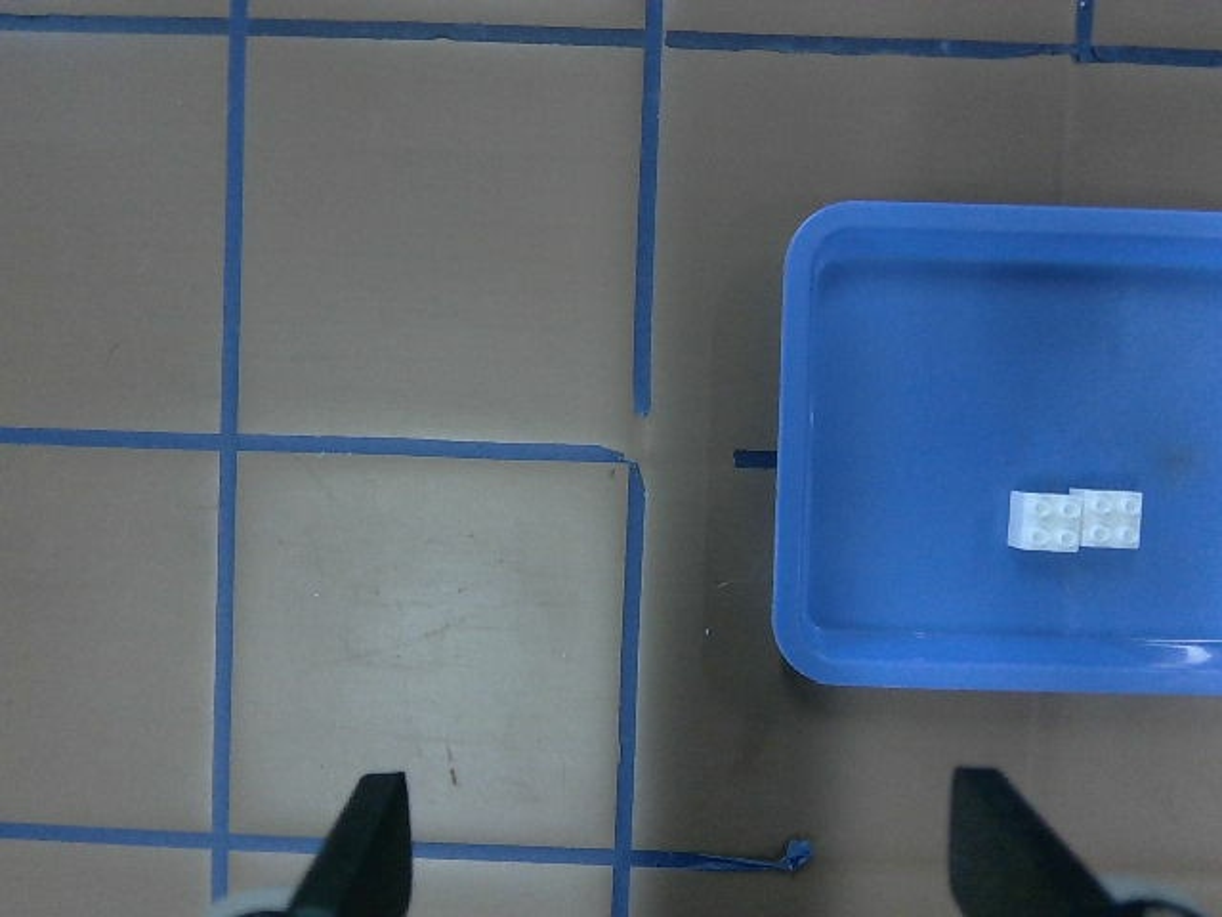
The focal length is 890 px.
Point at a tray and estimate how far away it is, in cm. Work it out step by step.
Location: (791, 478)
Opposite edges: (995, 691), (1008, 207)
Apparent size = sqrt((1008 - 995)^2 + (691 - 207)^2) = 484 px
Actual size: about 25.4 cm
Distance from the camera = focal length * actual size / apparent size = 890 * 25.4 / 484 = 46.7 cm
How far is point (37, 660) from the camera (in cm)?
53.3
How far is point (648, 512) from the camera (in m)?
0.518
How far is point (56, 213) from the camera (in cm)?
50.1
